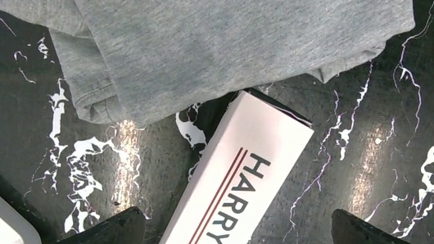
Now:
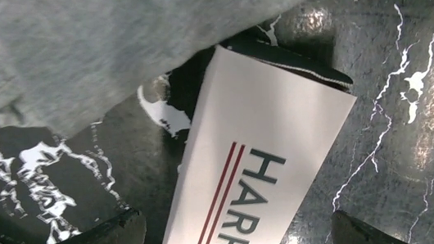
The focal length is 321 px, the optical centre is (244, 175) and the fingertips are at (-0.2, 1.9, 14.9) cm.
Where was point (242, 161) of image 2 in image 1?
[244, 160]
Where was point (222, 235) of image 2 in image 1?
[221, 212]
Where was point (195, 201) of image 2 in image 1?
[208, 184]
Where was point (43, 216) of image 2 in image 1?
[71, 196]
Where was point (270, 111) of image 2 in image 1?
[266, 131]
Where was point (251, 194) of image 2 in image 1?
[246, 184]
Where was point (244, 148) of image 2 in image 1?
[247, 152]
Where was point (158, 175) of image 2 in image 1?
[173, 174]
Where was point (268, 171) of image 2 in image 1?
[259, 169]
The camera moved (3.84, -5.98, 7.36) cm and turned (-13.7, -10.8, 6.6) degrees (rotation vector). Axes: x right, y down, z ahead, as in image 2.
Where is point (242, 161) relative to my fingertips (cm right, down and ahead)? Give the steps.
Match in image 1: (244, 160)
Lens distortion: small
Corrected for the turn = (244, 160) rotated by (13.7, 10.8, -6.6) degrees = (300, 76)
Parallax in y = 76 - 161 = -85 px
Pixels from centre = 76 - 175 = -99 px
Depth = (focal length * move down - pixels from centre * move ahead) / parallax = (321 * (-5.98) - (-99) * 7.36) / (-85) = (-1919.58 - (-728.64)) / (-85) = -1190.94 / (-85) = 14.0 cm
Right of the camera = (x - centre x) * depth / focal length = (242 - 244) * 14.0 / 321 = -0.1 cm
Down from the camera = (y - centre y) * depth / focal length = (161 - 175) * 14.0 / 321 = -0.6 cm
Offset = (right, down, depth) - fingertips = (-0.1, -0.6, 14.0) - (-0.2, 1.9, 14.9) = (0.1, -2.5, -0.9) cm
Between the fingers? no
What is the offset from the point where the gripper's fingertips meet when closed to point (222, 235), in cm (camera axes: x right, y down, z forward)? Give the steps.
Match in image 1: (221, 212)
Lens distortion: small
Corrected for the turn = (221, 212) rotated by (13.7, 10.8, -6.6) degrees = (282, 134)
Parallax in y = 134 - 235 = -101 px
Pixels from centre = 134 - 175 = -41 px
Depth = (focal length * move down - pixels from centre * move ahead) / parallax = (321 * (-5.98) - (-41) * 7.36) / (-101) = (-1919.58 - (-301.76)) / (-101) = -1617.82 / (-101) = 16.0 cm
Right of the camera = (x - centre x) * depth / focal length = (222 - 244) * 16.0 / 321 = -1.1 cm
Down from the camera = (y - centre y) * depth / focal length = (235 - 175) * 16.0 / 321 = 3.0 cm
Offset = (right, down, depth) - fingertips = (-1.1, 3.0, 16.0) - (-0.2, 1.9, 14.9) = (-0.9, 1.1, 1.1) cm
Between the fingers? maybe
